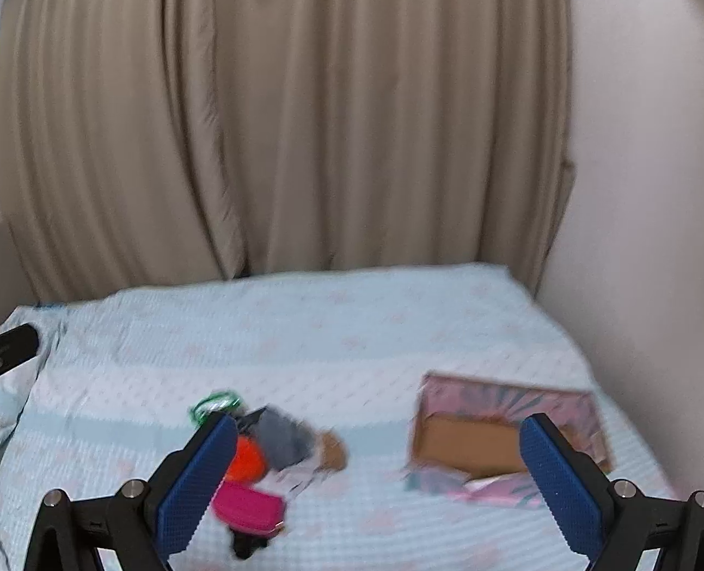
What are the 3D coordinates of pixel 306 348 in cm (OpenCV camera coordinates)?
(-10.4, 14.0, 73.9)

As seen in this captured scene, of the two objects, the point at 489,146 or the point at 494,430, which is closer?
the point at 494,430

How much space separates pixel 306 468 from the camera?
0.467m

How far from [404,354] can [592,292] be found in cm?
59.5

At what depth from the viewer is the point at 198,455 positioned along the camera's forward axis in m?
0.083

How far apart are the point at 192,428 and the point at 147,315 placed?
1.592 feet

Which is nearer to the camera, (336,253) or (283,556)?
(283,556)

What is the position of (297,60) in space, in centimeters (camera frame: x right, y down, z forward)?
(-15.8, -61.6, 74.9)

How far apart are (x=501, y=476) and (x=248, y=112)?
1.066 meters

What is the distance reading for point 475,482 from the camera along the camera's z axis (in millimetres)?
362

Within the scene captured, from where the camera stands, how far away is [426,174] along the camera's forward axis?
0.945 meters

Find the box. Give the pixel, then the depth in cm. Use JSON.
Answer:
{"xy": [490, 433], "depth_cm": 50.4}

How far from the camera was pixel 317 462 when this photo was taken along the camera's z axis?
1.520ft

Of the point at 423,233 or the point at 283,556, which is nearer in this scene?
the point at 283,556

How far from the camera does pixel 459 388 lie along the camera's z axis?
510 millimetres

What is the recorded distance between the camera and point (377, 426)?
55.1 centimetres

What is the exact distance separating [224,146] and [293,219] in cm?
32.4

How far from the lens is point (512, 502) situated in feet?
1.236
